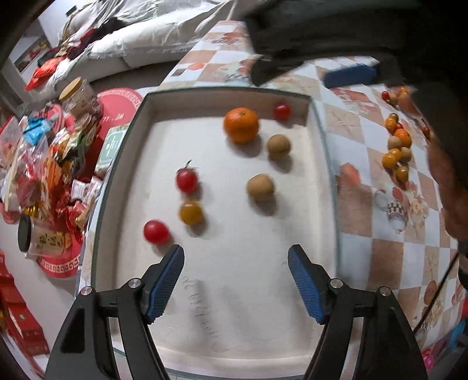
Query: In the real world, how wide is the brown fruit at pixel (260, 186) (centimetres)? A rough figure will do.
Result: 2
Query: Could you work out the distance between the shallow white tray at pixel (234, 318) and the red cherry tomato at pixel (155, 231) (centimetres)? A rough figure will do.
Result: 10
